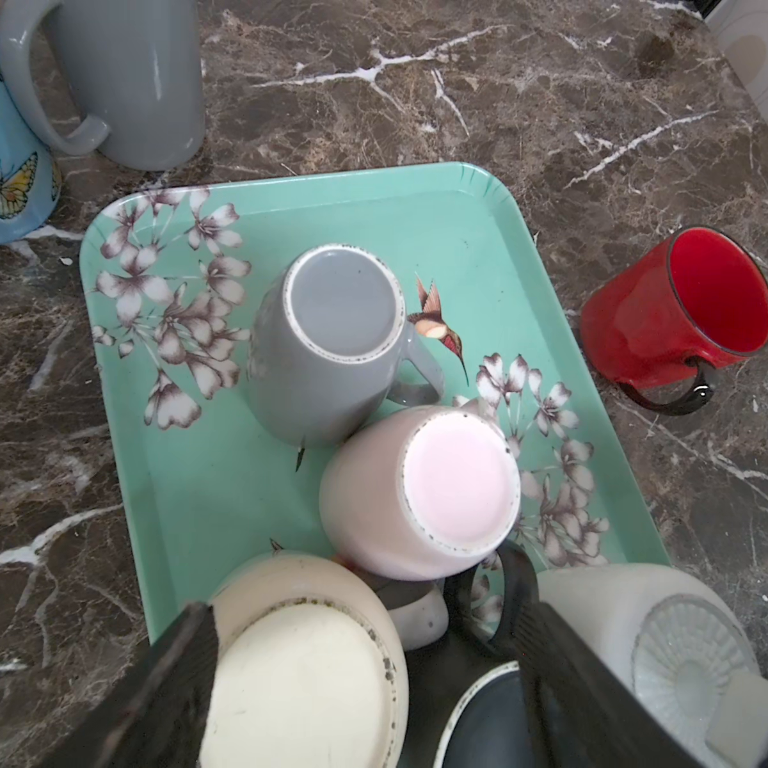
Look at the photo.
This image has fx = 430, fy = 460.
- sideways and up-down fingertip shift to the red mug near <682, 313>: right: 19.1 centimetres; up: 0.6 centimetres
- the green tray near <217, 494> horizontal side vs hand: left
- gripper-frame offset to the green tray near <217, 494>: left: 8.3 centimetres; down: 7.1 centimetres; forward: 12.5 centimetres
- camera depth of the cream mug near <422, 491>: 16.3 centimetres
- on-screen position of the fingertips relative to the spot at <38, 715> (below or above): above
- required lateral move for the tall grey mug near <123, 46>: left
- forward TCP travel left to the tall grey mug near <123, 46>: 19.8 centimetres
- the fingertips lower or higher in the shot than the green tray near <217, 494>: lower
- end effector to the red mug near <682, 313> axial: 18.8 centimetres
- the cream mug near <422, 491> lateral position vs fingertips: right: 2.1 centimetres
